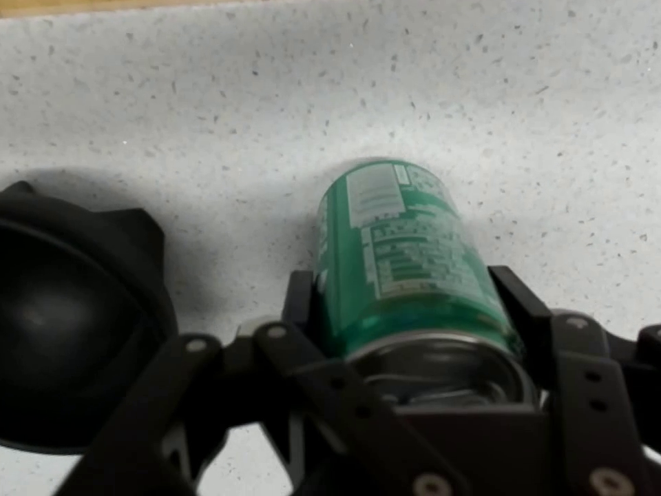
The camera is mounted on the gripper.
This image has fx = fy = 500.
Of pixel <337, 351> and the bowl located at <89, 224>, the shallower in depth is pixel <337, 351>.
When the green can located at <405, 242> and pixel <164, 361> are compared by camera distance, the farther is the green can located at <405, 242>.
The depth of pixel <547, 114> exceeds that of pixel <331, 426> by 11.1 cm.
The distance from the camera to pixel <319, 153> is 20.3 cm.
